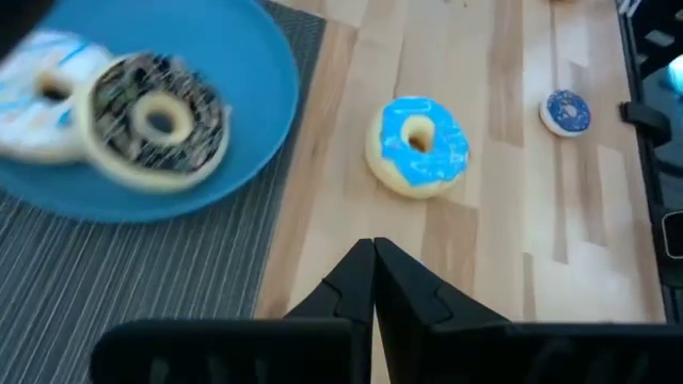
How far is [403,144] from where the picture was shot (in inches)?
10.07

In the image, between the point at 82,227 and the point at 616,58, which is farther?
the point at 616,58

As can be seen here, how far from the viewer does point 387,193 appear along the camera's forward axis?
271 mm

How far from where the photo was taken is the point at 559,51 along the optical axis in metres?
0.387

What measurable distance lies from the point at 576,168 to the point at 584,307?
0.132 metres

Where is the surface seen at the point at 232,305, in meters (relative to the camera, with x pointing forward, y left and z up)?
(0.217, 0.071, -0.069)

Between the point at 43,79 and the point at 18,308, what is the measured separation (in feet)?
0.432

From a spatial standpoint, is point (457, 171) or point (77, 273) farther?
point (457, 171)

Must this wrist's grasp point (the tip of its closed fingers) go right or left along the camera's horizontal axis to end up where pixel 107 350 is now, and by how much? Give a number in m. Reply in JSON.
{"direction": "left", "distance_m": 0.034}

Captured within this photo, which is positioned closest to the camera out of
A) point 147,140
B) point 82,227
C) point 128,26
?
point 147,140

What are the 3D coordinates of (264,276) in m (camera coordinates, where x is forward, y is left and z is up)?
(0.227, 0.053, -0.053)

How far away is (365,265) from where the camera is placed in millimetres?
84

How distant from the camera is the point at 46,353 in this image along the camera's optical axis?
186mm

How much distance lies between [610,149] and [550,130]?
0.074 metres

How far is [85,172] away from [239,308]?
0.128 metres

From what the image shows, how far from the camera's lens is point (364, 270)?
80 mm

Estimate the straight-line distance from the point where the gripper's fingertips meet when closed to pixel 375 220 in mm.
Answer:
152

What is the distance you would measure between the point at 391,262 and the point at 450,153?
0.197 m

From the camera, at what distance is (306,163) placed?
0.263 m

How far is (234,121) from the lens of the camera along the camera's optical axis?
25.2 cm

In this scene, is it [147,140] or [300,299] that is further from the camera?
[300,299]

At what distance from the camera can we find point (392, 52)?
32.3cm

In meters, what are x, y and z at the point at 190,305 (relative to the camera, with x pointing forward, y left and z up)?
(0.211, 0.094, -0.067)

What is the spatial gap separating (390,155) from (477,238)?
0.101 metres

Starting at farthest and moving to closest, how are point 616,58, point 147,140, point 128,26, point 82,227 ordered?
1. point 616,58
2. point 128,26
3. point 82,227
4. point 147,140

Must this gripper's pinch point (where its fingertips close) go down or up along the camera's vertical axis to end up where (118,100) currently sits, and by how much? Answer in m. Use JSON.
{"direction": "up", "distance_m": 0.070}

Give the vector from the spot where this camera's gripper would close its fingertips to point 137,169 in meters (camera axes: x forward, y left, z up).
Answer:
(0.076, 0.122, 0.033)
